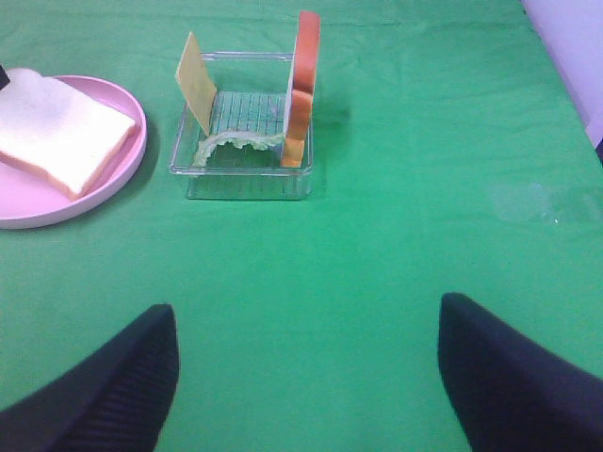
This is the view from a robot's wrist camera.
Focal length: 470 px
### Is the target, the bread at (59, 136), left or right of where the fingers are?
Left, as far as I can tell.

### How far back from the lens is the bread at (59, 136)? Use centimeters.
Approximately 47.6 centimetres.

